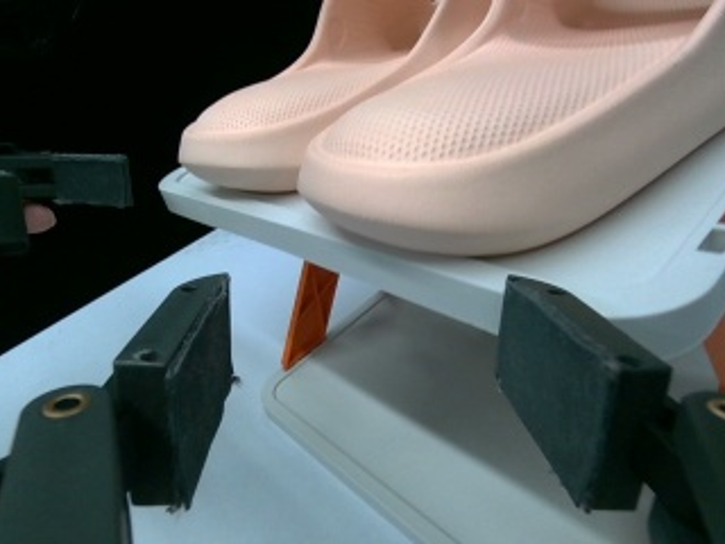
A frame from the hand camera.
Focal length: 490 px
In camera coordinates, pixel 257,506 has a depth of 27.9 centimetres.
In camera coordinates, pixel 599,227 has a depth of 12.8 centimetres.
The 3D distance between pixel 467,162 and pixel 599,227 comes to 4.0 centimetres.
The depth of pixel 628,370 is 6.6 centimetres.
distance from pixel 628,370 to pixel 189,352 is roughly 6.1 centimetres
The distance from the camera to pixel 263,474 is 29.5 centimetres.
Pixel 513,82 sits 13.9 centimetres from the camera.
